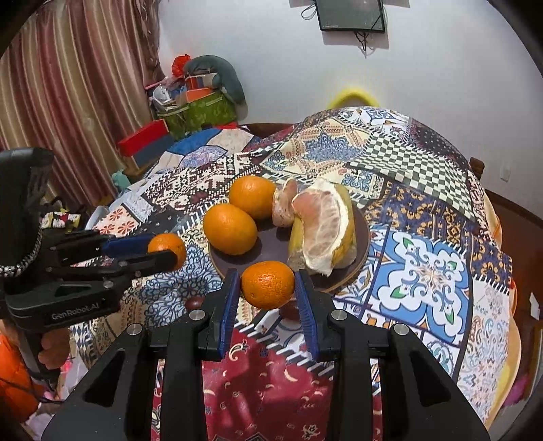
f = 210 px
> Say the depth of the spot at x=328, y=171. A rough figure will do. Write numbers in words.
Thirty-six centimetres
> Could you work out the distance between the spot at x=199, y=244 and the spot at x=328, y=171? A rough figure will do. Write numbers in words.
Twenty-five centimetres
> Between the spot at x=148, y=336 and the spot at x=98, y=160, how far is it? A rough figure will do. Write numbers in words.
One hundred eighty-six centimetres
